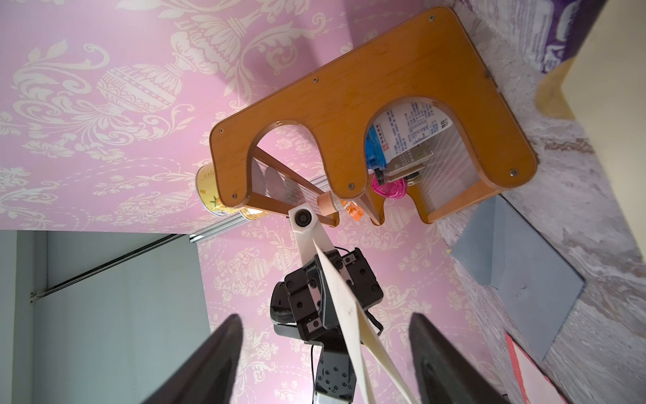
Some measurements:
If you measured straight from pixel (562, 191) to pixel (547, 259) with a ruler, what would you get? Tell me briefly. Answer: Close to 8.1 cm.
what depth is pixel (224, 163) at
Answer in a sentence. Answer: It's roughly 28.3 cm from the lens.
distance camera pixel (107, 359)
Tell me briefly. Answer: Depth: 106.4 cm.
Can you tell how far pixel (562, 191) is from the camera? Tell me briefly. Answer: About 17.8 cm.
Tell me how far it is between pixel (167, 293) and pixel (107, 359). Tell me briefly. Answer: Somewhere around 44.3 cm.
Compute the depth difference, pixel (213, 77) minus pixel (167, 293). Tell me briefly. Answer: Close to -68.8 cm.
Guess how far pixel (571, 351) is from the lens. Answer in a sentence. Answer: It's 24.2 cm away.
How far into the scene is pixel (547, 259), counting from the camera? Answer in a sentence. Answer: I'd say 22.2 cm.
